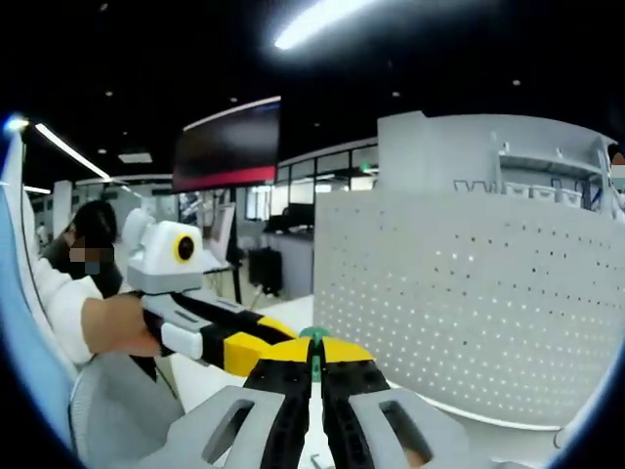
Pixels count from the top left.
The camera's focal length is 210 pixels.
pixel of the dark screen: x=229, y=142
